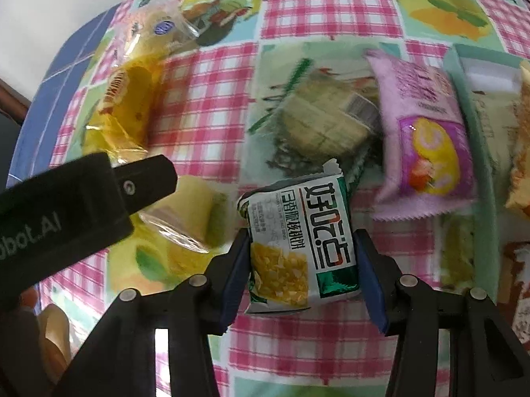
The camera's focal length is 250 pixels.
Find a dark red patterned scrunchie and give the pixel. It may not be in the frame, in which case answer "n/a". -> n/a
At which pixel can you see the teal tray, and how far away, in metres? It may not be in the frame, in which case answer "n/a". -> (484, 168), 0.11 meters
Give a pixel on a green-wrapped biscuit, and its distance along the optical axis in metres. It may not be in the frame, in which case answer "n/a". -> (322, 124), 0.13 meters
